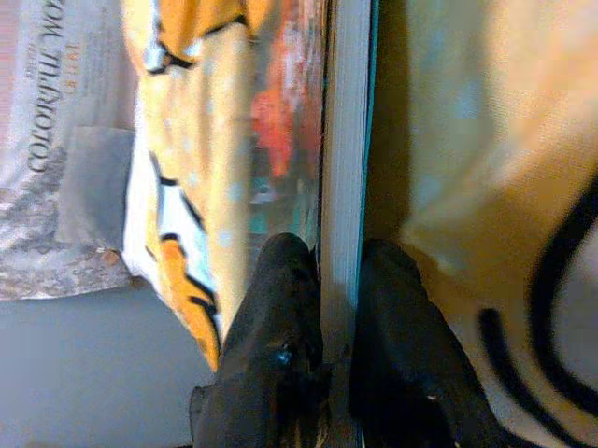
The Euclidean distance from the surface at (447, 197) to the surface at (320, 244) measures 0.042 metres.
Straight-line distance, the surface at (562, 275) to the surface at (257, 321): 0.063 metres.
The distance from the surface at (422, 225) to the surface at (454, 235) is 0.010 metres.
